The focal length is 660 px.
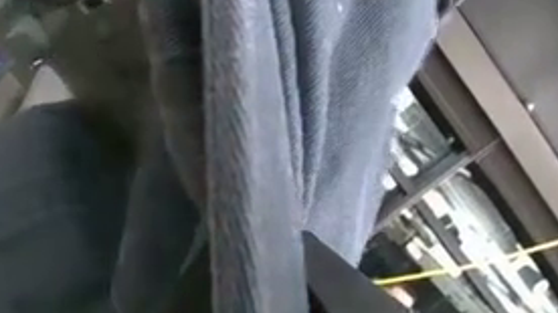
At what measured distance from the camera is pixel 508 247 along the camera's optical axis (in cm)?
396.5

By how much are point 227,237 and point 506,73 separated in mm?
3968

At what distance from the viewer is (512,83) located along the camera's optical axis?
12.515 feet

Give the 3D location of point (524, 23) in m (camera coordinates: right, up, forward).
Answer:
(1.342, 0.739, 3.776)

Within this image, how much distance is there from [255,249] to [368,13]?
6.3 centimetres

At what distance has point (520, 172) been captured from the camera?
3.91 metres

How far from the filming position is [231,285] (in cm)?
7.3

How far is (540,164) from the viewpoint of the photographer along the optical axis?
3883 millimetres

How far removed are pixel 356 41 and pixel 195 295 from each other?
6.1cm

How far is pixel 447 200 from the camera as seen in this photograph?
3.93m

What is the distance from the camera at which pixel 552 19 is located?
12.364 ft

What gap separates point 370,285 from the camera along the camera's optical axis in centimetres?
8.4

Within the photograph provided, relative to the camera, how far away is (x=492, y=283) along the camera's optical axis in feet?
13.06

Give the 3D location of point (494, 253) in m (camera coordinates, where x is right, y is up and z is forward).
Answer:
(1.233, -0.563, 3.967)

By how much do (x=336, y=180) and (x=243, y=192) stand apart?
45 millimetres

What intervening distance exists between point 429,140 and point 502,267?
85.5 cm

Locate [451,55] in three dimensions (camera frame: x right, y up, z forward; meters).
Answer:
(0.955, 0.568, 3.797)
